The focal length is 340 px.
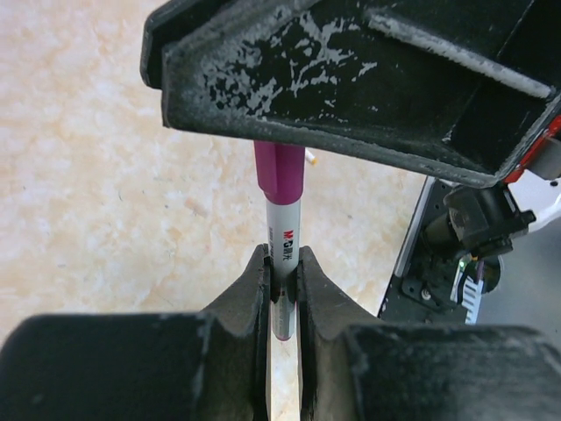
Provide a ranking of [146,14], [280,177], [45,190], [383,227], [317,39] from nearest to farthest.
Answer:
[317,39] → [280,177] → [45,190] → [383,227] → [146,14]

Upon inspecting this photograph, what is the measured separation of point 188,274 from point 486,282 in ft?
1.366

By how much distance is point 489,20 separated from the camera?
7.1 cm

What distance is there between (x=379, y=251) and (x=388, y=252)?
0.015m

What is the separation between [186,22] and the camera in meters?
0.061

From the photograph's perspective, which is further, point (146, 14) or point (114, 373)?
point (146, 14)

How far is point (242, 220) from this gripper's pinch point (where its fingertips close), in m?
0.307

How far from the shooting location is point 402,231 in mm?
498

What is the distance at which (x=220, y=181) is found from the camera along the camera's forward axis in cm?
46.5

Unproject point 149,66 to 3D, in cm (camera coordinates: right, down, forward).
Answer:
(-2.5, -2.7, 6.3)

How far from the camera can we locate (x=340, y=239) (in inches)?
18.55

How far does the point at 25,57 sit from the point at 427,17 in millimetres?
593

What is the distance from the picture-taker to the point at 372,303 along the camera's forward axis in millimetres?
446

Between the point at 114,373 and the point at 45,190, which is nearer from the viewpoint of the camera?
the point at 114,373

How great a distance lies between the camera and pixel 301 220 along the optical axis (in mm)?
469

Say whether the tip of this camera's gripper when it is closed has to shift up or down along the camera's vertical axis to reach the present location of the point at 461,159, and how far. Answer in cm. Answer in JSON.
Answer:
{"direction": "up", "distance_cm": 3.2}

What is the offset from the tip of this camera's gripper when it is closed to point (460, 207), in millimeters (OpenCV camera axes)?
(199, -23, 238)

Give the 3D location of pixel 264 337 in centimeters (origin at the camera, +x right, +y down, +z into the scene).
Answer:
(-0.6, 3.6, 9.7)

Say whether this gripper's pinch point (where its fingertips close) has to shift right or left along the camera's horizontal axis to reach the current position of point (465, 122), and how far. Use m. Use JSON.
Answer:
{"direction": "right", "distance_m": 0.043}

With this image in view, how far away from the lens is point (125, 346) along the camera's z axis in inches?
1.30

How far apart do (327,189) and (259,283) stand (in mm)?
406

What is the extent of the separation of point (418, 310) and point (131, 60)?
1.787 ft

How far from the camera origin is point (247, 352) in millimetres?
63

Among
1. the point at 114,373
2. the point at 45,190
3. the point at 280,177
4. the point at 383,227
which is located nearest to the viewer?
the point at 114,373

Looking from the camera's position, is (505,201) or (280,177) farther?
(505,201)

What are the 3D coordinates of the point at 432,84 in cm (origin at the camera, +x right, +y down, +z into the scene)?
(3.2, -2.7, 7.3)

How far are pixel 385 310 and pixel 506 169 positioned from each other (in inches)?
15.57
